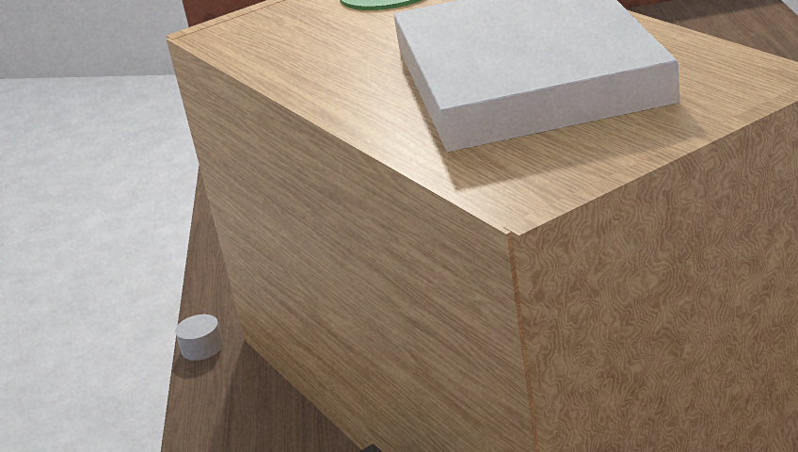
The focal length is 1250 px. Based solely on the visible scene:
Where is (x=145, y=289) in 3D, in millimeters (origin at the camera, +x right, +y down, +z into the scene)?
(-573, 143, 2818)

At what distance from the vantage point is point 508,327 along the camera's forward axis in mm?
769

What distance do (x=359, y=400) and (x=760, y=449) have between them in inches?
12.87

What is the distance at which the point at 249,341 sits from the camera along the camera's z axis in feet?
4.151

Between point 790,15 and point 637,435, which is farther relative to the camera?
point 790,15

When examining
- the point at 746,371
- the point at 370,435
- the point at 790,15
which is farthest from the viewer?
the point at 790,15

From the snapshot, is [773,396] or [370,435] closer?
[773,396]

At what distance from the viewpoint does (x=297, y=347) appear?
1140 mm

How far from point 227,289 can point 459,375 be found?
1.854 feet

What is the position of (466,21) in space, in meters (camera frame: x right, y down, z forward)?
(0.051, -0.156, 0.949)

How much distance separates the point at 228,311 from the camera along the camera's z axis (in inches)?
52.53

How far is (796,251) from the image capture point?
871 mm

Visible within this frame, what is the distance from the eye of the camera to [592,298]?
0.774 m

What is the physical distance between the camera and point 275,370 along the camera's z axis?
4.018 feet

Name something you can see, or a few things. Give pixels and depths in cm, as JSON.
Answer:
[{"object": "cylinder", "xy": [199, 337], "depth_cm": 124.9}]

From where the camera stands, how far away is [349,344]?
1.021 metres

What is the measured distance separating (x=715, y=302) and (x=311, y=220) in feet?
1.060

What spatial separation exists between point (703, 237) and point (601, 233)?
9.2 cm
